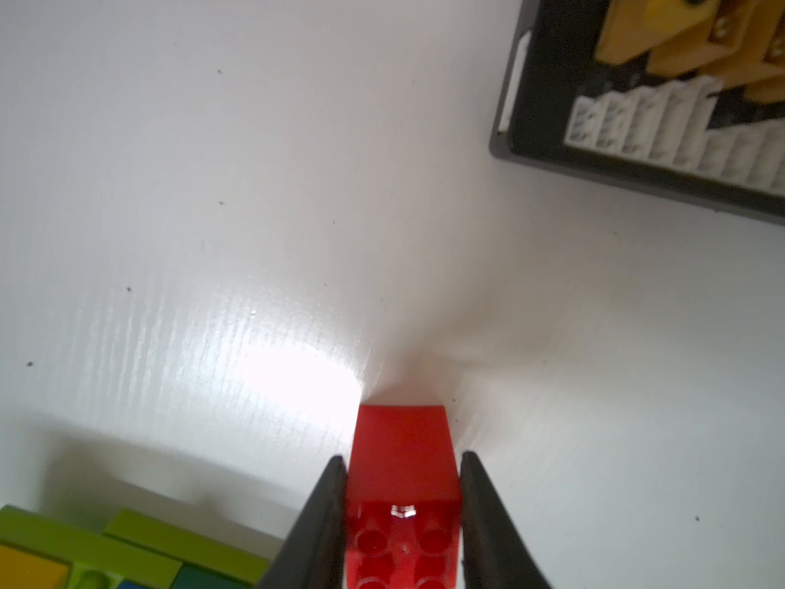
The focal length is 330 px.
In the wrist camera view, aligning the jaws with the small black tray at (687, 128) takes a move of 2.6 inches right and 3.3 inches up.
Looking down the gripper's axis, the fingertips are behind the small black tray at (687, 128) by 1.1 inches.
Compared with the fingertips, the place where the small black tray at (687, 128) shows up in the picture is higher.
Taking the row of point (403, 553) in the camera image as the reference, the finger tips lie above it.
